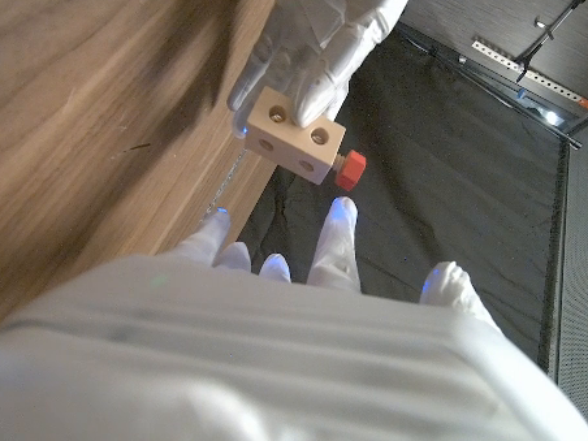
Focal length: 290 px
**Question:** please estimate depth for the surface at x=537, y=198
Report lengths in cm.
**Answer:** 87.6 cm

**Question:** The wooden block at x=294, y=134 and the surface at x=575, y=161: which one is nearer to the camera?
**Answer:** the wooden block at x=294, y=134

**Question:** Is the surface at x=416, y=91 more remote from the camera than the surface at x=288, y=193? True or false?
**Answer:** true

